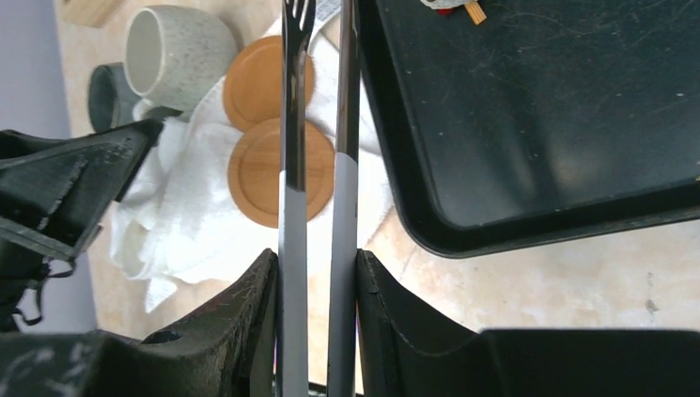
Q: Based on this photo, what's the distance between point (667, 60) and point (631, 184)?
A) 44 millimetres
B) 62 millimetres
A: B
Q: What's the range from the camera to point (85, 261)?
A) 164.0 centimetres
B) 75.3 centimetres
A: B
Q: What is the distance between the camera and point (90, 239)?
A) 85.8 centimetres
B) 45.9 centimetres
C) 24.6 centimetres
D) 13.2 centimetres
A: C
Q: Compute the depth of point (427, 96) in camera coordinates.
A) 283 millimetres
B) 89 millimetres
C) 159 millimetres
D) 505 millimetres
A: A
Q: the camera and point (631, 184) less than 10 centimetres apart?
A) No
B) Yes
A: A
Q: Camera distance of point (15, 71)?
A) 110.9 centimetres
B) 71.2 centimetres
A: B
